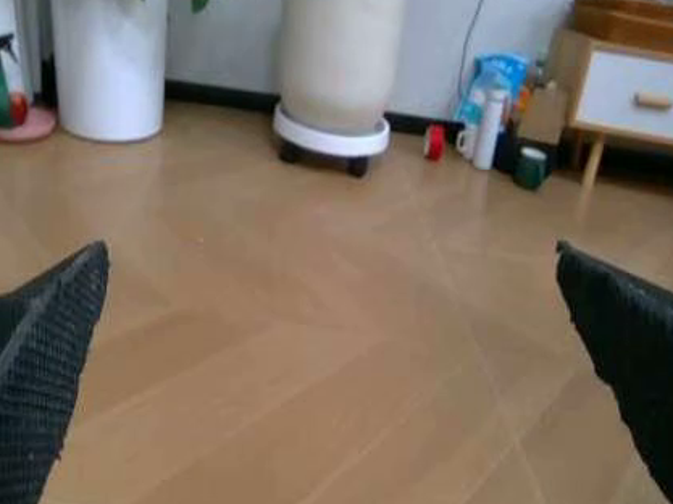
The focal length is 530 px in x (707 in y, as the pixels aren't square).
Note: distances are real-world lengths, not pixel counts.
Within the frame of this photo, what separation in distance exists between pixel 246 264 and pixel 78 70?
0.829m

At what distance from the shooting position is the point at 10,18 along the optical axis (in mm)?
1555

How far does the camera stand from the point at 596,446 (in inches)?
37.95

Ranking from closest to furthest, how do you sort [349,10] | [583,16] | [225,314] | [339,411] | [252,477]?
1. [252,477]
2. [339,411]
3. [225,314]
4. [349,10]
5. [583,16]

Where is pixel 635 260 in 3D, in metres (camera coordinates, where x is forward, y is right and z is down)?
(1.603, 0.850, 0.019)

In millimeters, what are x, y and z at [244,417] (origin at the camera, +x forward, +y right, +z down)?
(842, -152, 202)

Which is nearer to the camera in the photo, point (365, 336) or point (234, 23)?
point (365, 336)

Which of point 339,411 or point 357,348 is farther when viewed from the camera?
point 357,348

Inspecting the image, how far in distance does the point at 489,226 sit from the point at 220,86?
1.165 metres

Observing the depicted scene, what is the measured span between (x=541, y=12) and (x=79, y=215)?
180.1cm

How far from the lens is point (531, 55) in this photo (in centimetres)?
217.9

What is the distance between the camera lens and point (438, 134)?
78.29 inches

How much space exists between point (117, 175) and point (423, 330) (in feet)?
3.048

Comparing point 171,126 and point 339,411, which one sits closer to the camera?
point 339,411

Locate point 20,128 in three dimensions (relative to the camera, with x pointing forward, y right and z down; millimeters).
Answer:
(1561, -1012, -297)

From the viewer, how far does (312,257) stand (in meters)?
1.285

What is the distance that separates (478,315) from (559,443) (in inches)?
12.34

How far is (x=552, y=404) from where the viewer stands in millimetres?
1028

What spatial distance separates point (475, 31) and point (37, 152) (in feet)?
5.382

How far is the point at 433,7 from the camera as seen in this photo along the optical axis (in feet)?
6.888

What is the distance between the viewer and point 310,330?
3.468ft

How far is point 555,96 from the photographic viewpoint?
1.927m

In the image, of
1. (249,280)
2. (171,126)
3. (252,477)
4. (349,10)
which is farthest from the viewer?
(171,126)
